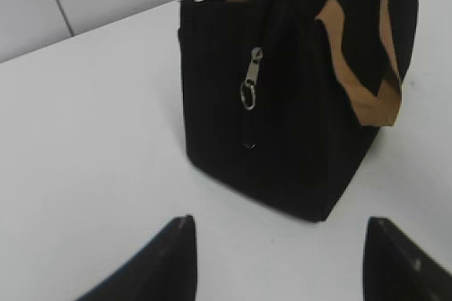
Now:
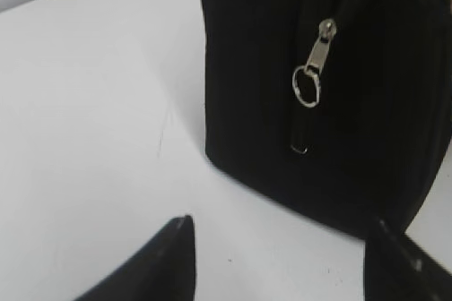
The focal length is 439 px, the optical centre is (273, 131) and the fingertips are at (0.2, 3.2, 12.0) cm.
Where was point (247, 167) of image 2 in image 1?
[215, 163]
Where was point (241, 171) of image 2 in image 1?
[211, 166]
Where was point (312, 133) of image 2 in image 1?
[256, 132]
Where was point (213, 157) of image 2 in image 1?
[192, 156]
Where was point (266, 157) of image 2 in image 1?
[227, 152]
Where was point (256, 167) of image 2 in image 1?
[221, 162]
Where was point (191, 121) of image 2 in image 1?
[177, 132]
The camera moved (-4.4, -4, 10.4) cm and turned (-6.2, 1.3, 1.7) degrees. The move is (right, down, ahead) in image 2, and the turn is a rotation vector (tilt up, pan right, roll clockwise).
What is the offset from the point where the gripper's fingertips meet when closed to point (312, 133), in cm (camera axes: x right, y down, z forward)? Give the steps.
Match in image 1: (256, 132)
Lens distortion: small
With the camera's turn undone = (256, 132) rotated by (6.2, -1.3, -1.7) degrees = (245, 85)
Shift in x = 245 - 312 = -67 px
Pixels from centre = 245 - 273 = -28 px
Depth = (focal length * move right - pixels from centre * move ahead) / shift = (439 * (-4.4) - (-28) * 10.4) / (-67) = (-1931.6 - (-291.2)) / (-67) = -1640.4 / (-67) = 24.5 cm
Right of the camera = (x - centre x) * depth / focal length = (312 - 273) * 24.5 / 439 = 2.2 cm
Down from the camera = (y - centre y) * depth / focal length = (133 - 131) * 24.5 / 439 = 0.1 cm
From the fingertips = (right, down, depth) - fingertips = (2.2, 0.1, 24.5) - (0.2, 3.2, 12.0) = (2.0, -3.1, 12.5) cm
Would closing now pinch that exact spot? no
